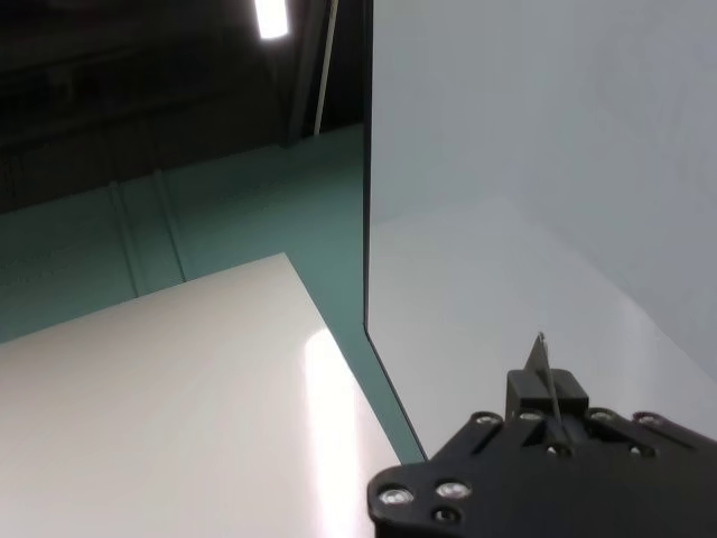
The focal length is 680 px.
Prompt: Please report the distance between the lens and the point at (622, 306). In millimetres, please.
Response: Maybe 360mm.

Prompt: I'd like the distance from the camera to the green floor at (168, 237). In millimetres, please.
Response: Roughly 2035mm.

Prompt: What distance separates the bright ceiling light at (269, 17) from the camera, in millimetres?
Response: About 1724mm from the camera.

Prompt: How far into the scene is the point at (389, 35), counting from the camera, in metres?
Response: Around 0.566m.

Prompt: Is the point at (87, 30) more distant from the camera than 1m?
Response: Yes.

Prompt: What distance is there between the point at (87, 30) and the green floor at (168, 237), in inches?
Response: 25.4in

